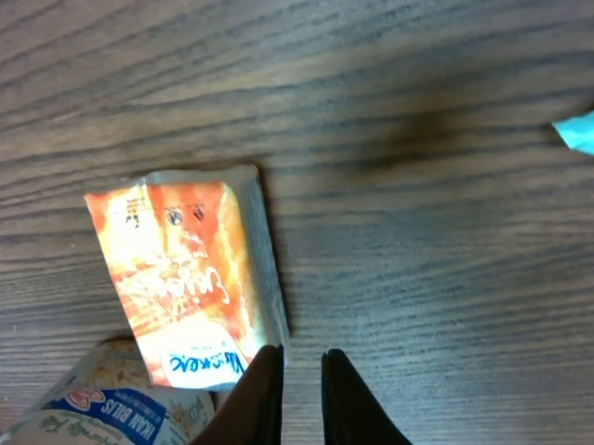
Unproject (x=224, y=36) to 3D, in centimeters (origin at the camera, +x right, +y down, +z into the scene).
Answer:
(-2.2, -5.7, 12.3)

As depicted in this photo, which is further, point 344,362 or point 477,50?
point 477,50

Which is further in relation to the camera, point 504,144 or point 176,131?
point 176,131

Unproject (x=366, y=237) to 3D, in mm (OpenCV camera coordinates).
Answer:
(24, 5, 137)

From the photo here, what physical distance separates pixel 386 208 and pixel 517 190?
4.0cm

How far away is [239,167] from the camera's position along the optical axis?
5.36 inches

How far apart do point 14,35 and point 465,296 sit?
0.584ft

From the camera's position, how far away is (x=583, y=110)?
0.360ft

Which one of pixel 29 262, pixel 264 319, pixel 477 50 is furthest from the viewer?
pixel 29 262

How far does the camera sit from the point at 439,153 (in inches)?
4.81

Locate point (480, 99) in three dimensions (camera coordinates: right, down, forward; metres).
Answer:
(0.053, -0.036, 0.114)

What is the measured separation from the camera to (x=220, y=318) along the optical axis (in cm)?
12.8

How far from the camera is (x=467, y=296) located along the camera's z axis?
137 millimetres

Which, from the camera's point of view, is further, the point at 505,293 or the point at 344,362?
the point at 505,293

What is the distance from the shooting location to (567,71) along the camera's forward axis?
0.352 ft

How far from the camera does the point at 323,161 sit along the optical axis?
130mm

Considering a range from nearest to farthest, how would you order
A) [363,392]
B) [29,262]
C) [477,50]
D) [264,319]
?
[363,392] → [477,50] → [264,319] → [29,262]

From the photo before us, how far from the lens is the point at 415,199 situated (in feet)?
0.422

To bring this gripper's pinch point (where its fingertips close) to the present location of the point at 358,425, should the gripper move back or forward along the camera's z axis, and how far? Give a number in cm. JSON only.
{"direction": "back", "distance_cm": 3.6}

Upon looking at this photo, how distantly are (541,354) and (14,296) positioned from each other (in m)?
0.217

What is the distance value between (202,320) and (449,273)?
84 mm

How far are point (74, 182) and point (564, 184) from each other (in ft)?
0.551

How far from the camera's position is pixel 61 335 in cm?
18.4

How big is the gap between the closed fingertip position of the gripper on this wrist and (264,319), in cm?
3.8

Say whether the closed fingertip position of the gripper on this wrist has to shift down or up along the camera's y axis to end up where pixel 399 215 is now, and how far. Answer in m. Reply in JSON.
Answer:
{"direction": "up", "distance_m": 0.037}

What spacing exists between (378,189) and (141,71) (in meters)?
0.087

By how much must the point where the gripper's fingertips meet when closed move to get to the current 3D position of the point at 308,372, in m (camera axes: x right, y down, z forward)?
(0.003, 0.026, 0.068)
